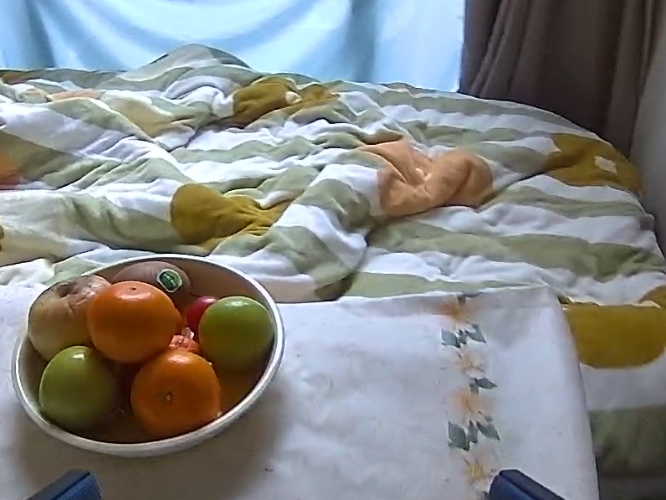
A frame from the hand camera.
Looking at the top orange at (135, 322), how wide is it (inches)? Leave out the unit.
2

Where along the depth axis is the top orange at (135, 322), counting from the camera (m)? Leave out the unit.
0.39

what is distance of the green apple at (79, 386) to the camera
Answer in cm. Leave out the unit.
38

